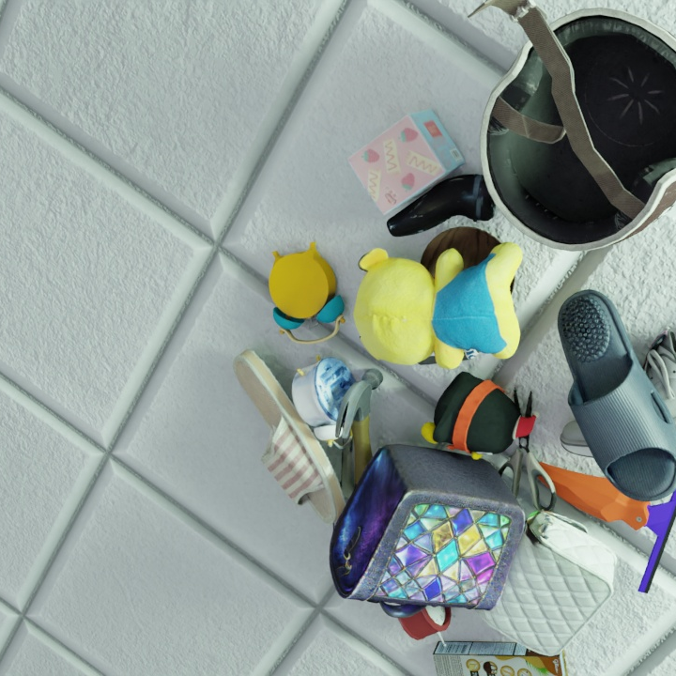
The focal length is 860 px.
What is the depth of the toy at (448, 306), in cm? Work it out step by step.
Edges: (352, 310), (515, 311)
Real size across the view: about 19.3 cm
Apparent size = sqrt((515 - 352)^2 + (311 - 310)^2) = 163 px
Distance = focal length * real size / apparent size = 860 * 19.3 / 163 = 101.8 cm
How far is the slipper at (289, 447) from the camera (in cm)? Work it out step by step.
Edges: (234, 362), (337, 518)
Real size across the view: about 25.2 cm
Apparent size = sqrt((337 - 234)^2 + (518 - 362)^2) = 187 px
Distance = focal length * real size / apparent size = 860 * 25.2 / 187 = 115.9 cm
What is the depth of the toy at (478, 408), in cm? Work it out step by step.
Edges: (436, 403), (529, 436)
Real size across the view: about 12.3 cm
Apparent size = sqrt((529 - 436)^2 + (436 - 403)^2) = 99 px
Distance = focal length * real size / apparent size = 860 * 12.3 / 99 = 106.8 cm
